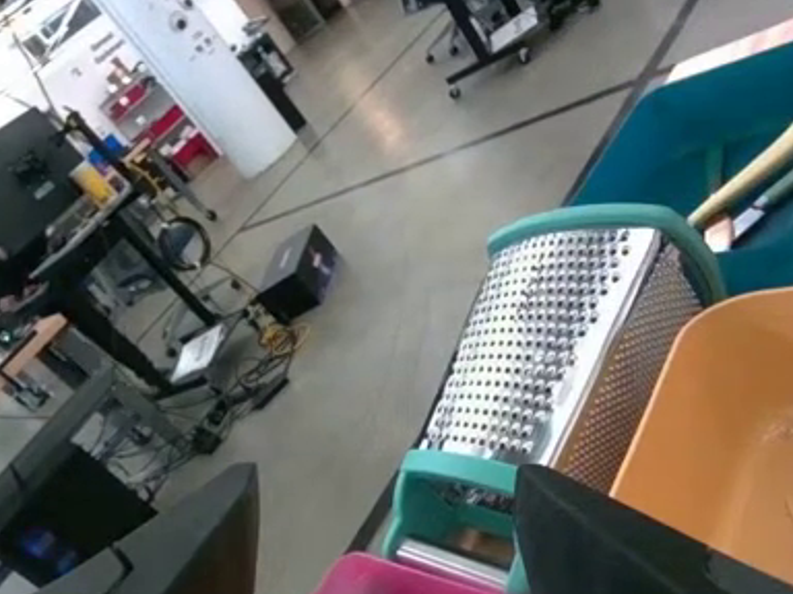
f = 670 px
Viewing the camera frame correctly, on which side of the gripper is the silver perforated grater at (550, 359), right or left?

right

Should a rope on the silver perforated grater at (550, 359) be pulled leftwards to centre it in the frame?

yes

